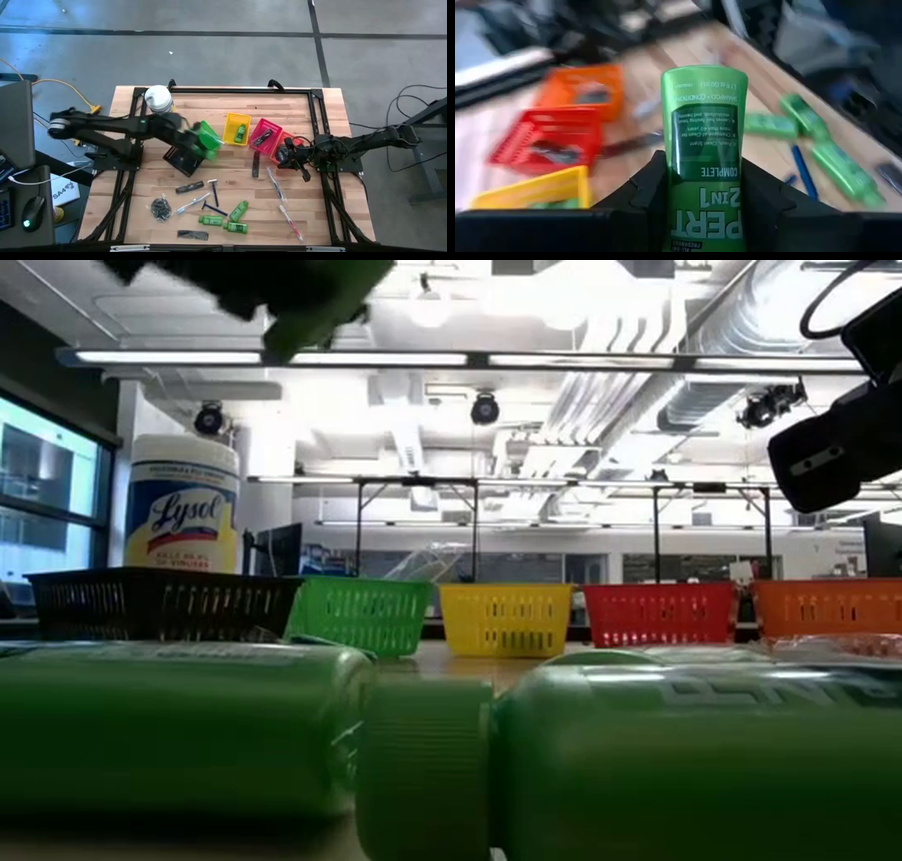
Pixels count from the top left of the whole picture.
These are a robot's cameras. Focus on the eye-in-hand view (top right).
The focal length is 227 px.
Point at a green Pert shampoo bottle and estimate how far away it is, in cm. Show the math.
Position in the image: (703, 140)
Opposite edges: (666, 158), (740, 158)
Size in the image = 740 - 666 = 74 px
True size ≈ 2.9 cm
Depth = focal length · true size / size in the image = 227 · 2.9 / 74 = 8.9 cm
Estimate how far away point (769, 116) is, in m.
0.375
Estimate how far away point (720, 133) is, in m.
0.084
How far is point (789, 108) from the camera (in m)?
0.383
